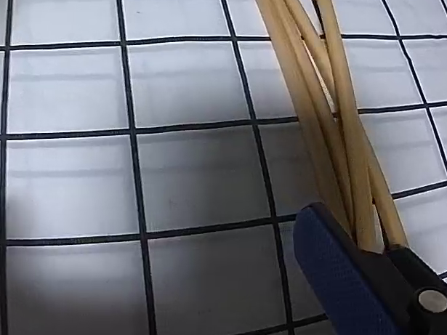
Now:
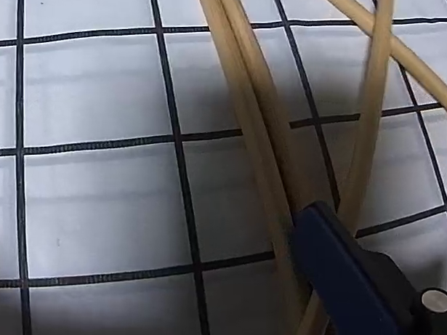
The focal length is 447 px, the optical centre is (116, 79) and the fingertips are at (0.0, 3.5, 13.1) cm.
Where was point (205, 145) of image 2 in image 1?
[274, 128]
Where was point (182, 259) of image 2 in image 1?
[261, 214]
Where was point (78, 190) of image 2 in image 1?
[179, 162]
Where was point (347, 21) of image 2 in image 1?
[371, 35]
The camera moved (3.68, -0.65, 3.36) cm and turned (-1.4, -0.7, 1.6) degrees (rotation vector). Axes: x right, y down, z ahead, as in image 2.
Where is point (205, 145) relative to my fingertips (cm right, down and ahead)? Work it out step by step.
Same point in image 1: (274, 128)
Lens distortion: too large to triangulate
Depth: about 13.1 cm
Right of the camera = (x - centre x) * depth / focal length = (205 - 116) * 13.1 / 447 = 2.6 cm
Down from the camera = (y - centre y) * depth / focal length = (145 - 79) * 13.1 / 447 = 1.9 cm
Offset = (right, down, depth) - fingertips = (2.6, 1.9, 13.1) - (0.0, 3.5, 13.1) = (2.6, -1.6, 0.0) cm
If I closed now, would that point be between the fingertips? maybe
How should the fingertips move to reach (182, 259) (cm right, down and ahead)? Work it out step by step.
Same point in image 1: (261, 214)
Lens distortion: too large to triangulate
Depth: about 11.5 cm
Right of the camera: about 1.8 cm
Down from the camera: about 5.0 cm
Offset = (right, down, depth) - fingertips = (1.8, 5.0, 11.5) - (0.0, 3.5, 13.1) = (1.8, 1.5, -1.6) cm
If I closed now, would that point be between the fingertips? yes
